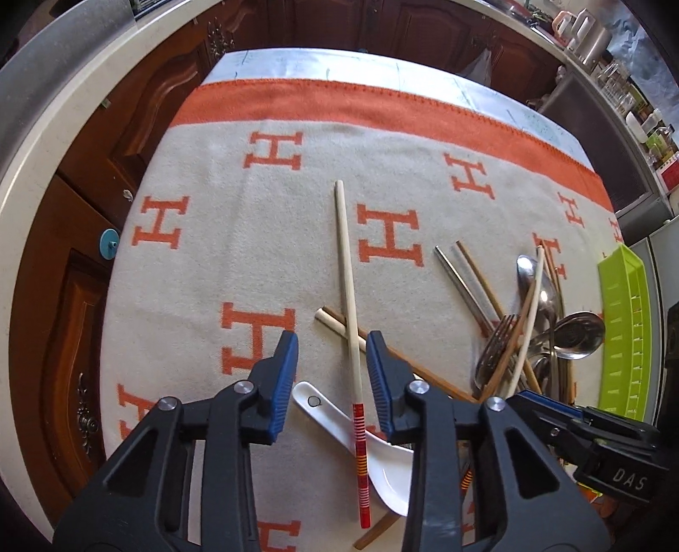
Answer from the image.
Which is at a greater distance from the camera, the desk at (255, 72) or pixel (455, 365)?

the desk at (255, 72)

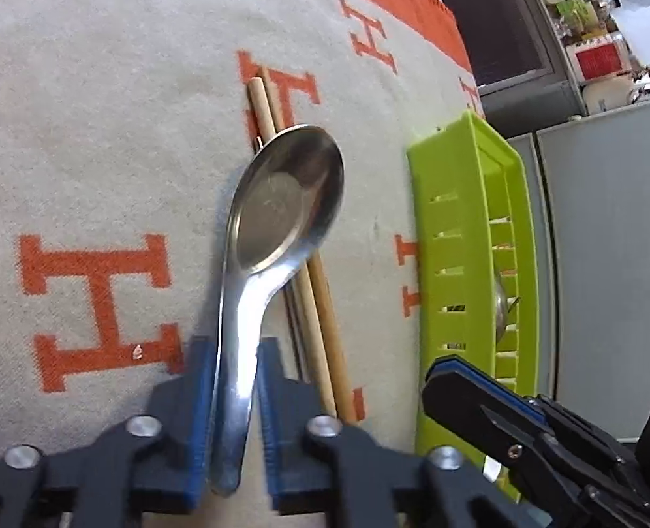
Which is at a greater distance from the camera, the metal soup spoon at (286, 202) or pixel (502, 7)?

pixel (502, 7)

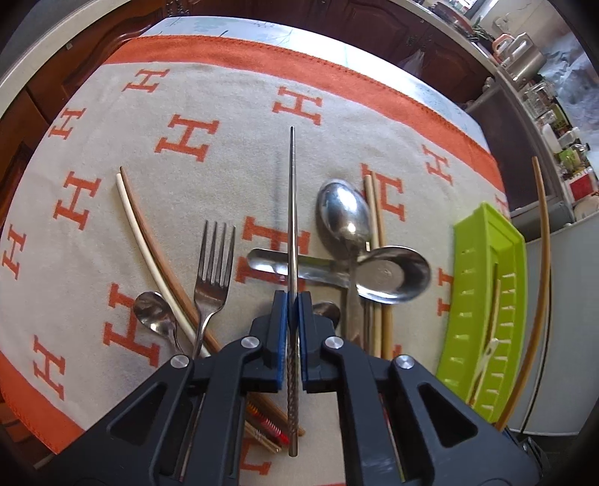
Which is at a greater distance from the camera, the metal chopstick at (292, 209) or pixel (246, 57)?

pixel (246, 57)

